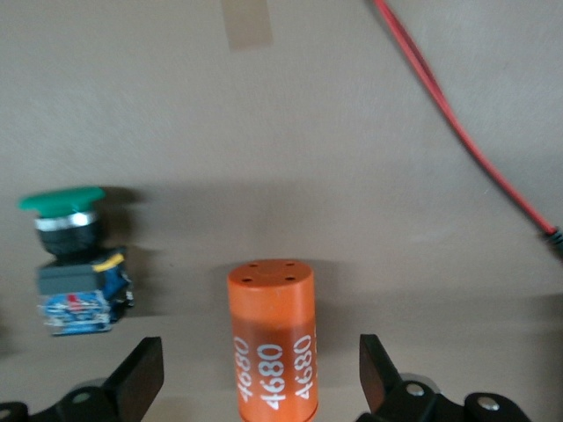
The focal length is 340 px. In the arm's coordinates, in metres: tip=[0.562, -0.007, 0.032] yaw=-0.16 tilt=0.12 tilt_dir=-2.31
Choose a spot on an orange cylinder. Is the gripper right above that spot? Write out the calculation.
Orange cylinder: at (274, 339)
Going straight down, the gripper lands at: (262, 343)
Error right in the image ≈ 0.006 m
Error up in the image ≈ 0.005 m
Image right, in the arm's axes = (cos(yaw), sin(yaw)) = (cos(-0.16), sin(-0.16)) = (0.987, -0.159)
Image up, in the arm's axes = (-sin(yaw), cos(yaw)) = (0.159, 0.987)
Move = error right · image right + error up · image up = 0.006 · (0.987, -0.159) + 0.005 · (0.159, 0.987) = (0.007, 0.004) m
Goal = tip + move = (0.562, -0.007) + (0.007, 0.004) = (0.569, -0.003) m
Distance to move = √(0.007² + 0.004²) = 0.008 m
Lined up (within 0.02 m)? 0.008 < 0.02, so yes
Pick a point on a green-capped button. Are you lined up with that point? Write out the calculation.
Green-capped button: at (73, 264)
Going straight down, the gripper lands at: (262, 343)
Error right in the image ≈ -0.101 m
Error up in the image ≈ 0.035 m
Image right, in the arm's axes = (cos(yaw), sin(yaw)) = (cos(-0.16), sin(-0.16)) = (0.987, -0.159)
Image up, in the arm's axes = (-sin(yaw), cos(yaw)) = (0.159, 0.987)
Move = error right · image right + error up · image up = -0.101 · (0.987, -0.159) + 0.035 · (0.159, 0.987) = (-0.094, 0.051) m
Goal = tip + move = (0.562, -0.007) + (-0.094, 0.051) = (0.468, 0.044) m
Distance to move = √((-0.094)² + 0.051²) = 0.107 m
Lined up (within 0.02 m)? 0.107 ≥ 0.02, so no
